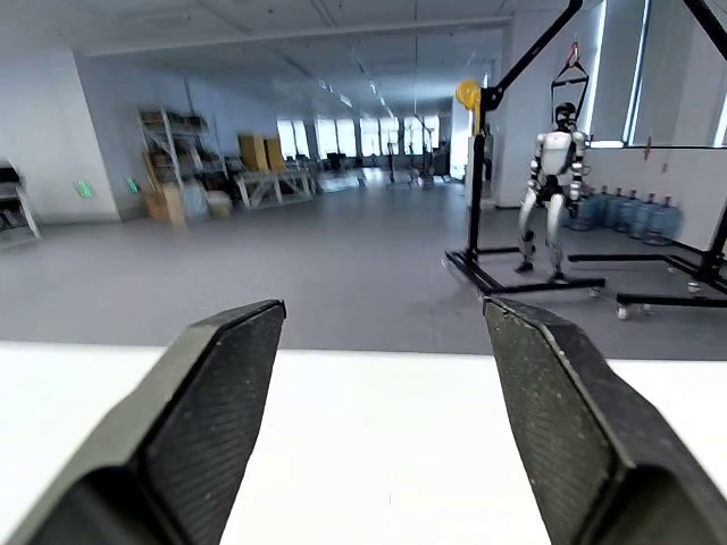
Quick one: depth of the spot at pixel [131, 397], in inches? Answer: 2.2
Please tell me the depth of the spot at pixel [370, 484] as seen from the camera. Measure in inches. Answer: 12.6
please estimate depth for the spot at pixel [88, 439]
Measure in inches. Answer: 2.1
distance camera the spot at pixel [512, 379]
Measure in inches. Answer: 3.3
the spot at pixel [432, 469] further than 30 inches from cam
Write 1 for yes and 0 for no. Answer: 0
